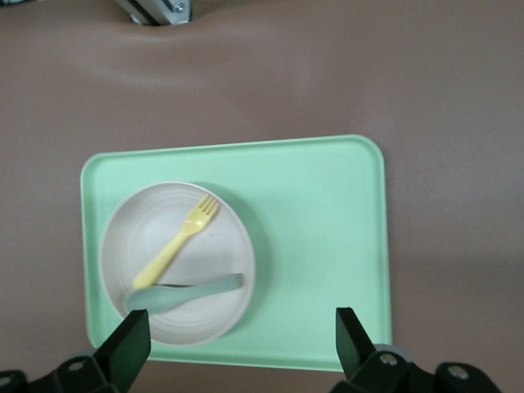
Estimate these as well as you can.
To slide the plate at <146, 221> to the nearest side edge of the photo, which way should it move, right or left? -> left
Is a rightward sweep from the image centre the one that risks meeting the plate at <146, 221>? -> no
